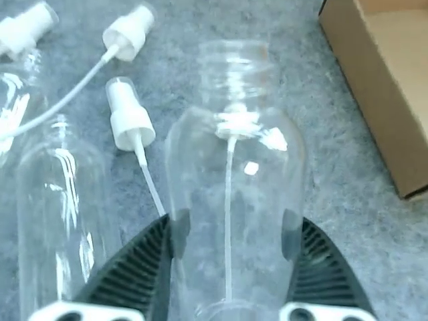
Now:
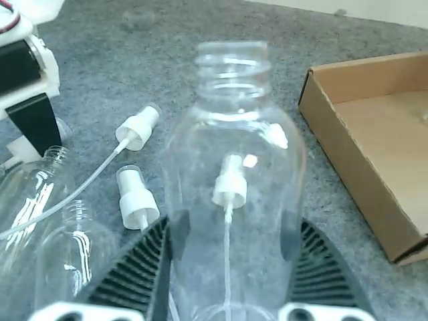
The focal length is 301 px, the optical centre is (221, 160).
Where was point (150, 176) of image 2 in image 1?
[144, 91]
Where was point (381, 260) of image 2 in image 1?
[391, 195]
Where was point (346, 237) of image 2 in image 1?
[356, 169]
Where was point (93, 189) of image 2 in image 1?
[79, 103]
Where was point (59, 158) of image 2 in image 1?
[36, 63]
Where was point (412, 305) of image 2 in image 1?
[418, 241]
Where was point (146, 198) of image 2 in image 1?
[141, 116]
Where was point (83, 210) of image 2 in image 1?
[67, 126]
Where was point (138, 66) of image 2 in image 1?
out of view
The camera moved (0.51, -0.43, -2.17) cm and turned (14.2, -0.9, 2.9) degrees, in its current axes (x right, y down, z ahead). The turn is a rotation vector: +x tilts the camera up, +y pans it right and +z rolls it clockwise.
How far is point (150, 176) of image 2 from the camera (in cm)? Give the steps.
In image 1: (144, 91)
Lens distortion: small
Corrected for the turn = (144, 91) rotated by (-14.2, 0.9, -2.9) degrees = (149, 171)
Shift in y = 171 - 176 = -5 px, too small to triangulate
Estimated depth: about 22.4 cm
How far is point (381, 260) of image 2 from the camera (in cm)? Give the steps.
In image 1: (391, 195)
Lens distortion: small
Corrected for the turn = (391, 195) rotated by (-14.2, 0.9, -2.9) degrees = (411, 266)
Shift in x = 411 - 381 = 30 px
Pixels from centre = 411 - 221 = 190 px
Depth = (focal length * move right - pixels from centre * move ahead) / shift = (301 * 0.51 - 190 * (-2.17)) / 30 = (153.51 - (-412.3)) / 30 = 565.81 / 30 = 18.9 cm
